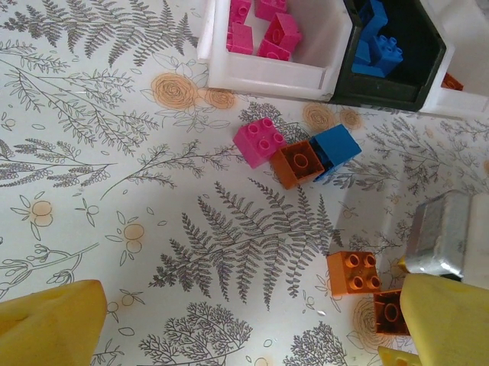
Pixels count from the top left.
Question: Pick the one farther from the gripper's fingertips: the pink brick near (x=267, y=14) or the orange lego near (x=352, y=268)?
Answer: The pink brick.

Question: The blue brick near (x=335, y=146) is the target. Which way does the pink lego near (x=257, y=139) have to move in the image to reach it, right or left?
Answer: Right.

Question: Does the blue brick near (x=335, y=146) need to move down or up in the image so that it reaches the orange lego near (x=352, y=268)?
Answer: Down.

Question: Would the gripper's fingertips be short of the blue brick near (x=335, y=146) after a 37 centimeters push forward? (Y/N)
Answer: N.

